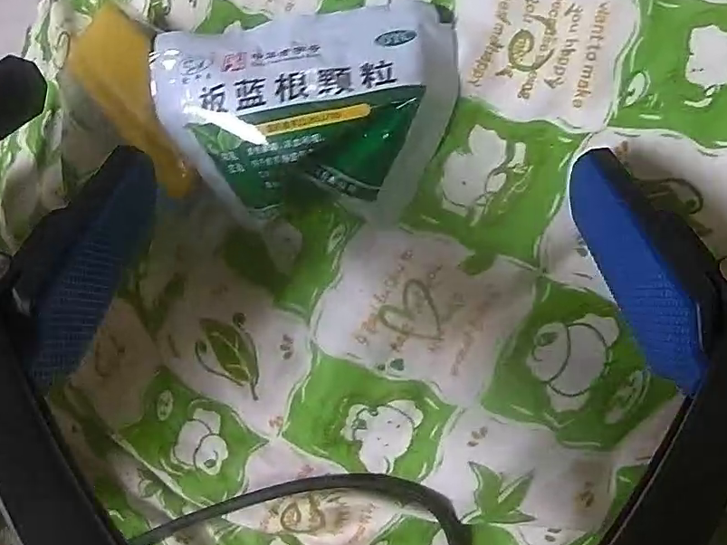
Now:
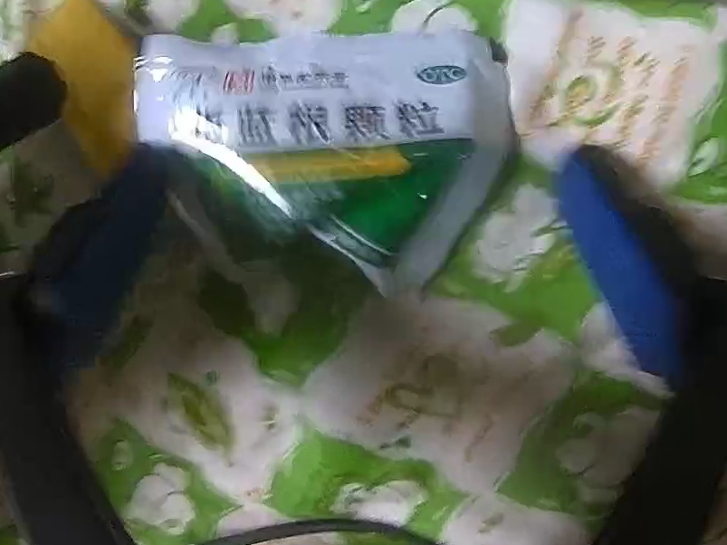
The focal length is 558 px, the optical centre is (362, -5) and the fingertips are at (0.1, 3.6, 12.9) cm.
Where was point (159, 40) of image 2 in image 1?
[169, 36]
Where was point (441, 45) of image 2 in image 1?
[395, 15]
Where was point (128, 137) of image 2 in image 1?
[148, 119]
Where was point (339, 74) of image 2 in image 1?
[313, 46]
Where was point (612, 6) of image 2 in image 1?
out of view
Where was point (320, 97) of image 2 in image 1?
[299, 65]
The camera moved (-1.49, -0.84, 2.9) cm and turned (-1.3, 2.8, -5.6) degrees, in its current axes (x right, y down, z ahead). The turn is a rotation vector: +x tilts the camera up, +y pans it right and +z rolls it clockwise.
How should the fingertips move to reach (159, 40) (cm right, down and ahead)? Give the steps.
In image 1: (169, 36)
Lens distortion: small
Without the rotation = (169, 36) rotated by (1.3, -2.8, 5.6) degrees = (136, 3)
Disparity in y = 3 - 40 = -37 px
Pixels from centre = 3 - (-5) = 8 px
Depth = (focal length * move down - pixels from centre * move ahead) / disparity = (558 * (-0.84) - 8 * 2.9) / (-37) = (-468.72 - 23.2) / (-37) = -491.92 / (-37) = 13.3 cm
Right of the camera: about -5.1 cm
Down from the camera: about 1.1 cm
From the fingertips = (right, down, depth) - fingertips = (-5.1, 1.1, 13.3) - (0.1, 3.6, 12.9) = (-5.2, -2.5, 0.4) cm
Between the fingers? no
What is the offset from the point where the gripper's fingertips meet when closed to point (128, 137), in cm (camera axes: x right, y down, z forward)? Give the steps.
In image 1: (148, 119)
Lens distortion: too large to triangulate
Depth by eye: about 12.8 cm
Right of the camera: about -5.9 cm
Down from the camera: about 3.6 cm
From the fingertips = (right, down, depth) - fingertips = (-5.9, 3.6, 12.8) - (0.1, 3.6, 12.9) = (-6.0, 0.0, -0.1) cm
Between the fingers? no
